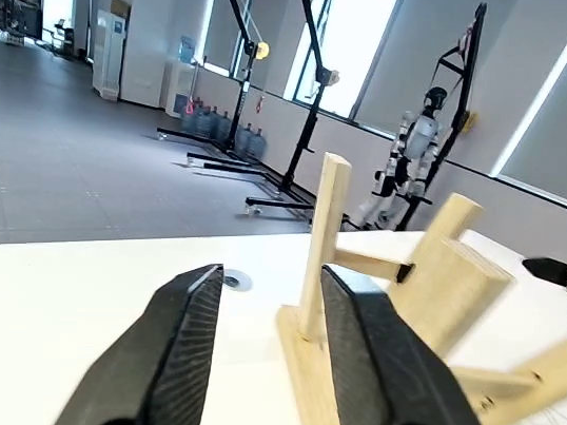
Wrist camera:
Input: How do pixel (x=6, y=386) and pixel (x=247, y=284) compare, which is closer to the camera?
Output: Pixel (x=6, y=386), I think.
Input: Could you work out the distance between pixel (x=306, y=328) and pixel (x=6, y=386)? Roughly is fine.
Output: It's about 29 centimeters.
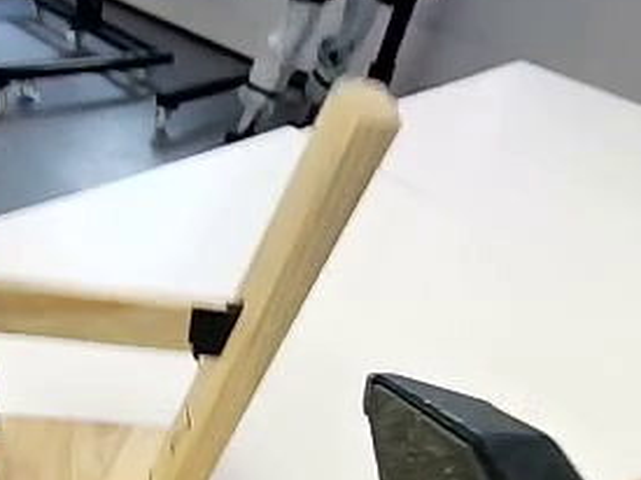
Input: How do pixel (x=551, y=471) and pixel (x=427, y=392) compare, which is closer to the camera?
Output: Pixel (x=551, y=471), I think.
Input: Could you work out the distance between pixel (x=551, y=471) and pixel (x=224, y=348)? Roughly is fine.
Output: It's about 20 centimeters.
